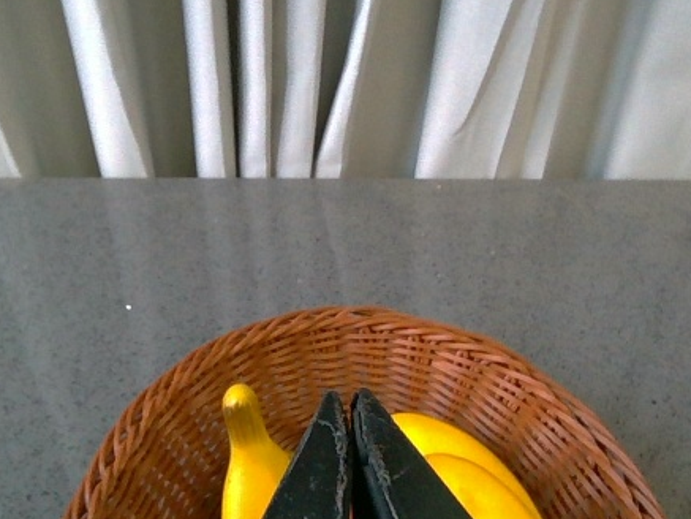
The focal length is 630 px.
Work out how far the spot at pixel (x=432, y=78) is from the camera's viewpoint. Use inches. 22.6 inches
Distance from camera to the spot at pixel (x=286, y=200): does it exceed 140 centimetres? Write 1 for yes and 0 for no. 0
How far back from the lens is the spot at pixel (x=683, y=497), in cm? 34.6 centimetres
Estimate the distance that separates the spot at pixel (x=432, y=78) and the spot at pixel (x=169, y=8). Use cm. 24.1 centimetres
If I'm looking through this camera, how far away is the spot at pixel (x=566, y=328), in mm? 455 millimetres
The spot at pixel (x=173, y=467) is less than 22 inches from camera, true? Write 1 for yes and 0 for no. 1
